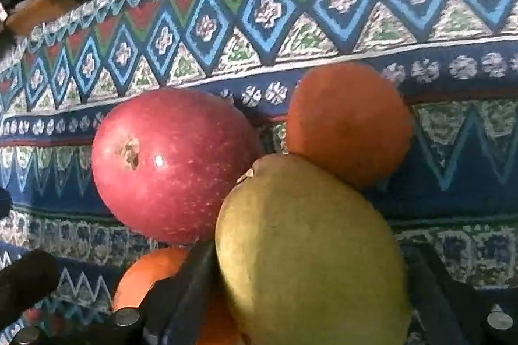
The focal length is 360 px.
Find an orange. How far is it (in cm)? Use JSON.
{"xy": [348, 121], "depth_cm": 11.6}
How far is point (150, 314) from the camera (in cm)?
7.4
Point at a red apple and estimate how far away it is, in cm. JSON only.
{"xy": [170, 152], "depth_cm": 12.0}
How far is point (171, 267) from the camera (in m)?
0.118
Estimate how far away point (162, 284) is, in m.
0.087
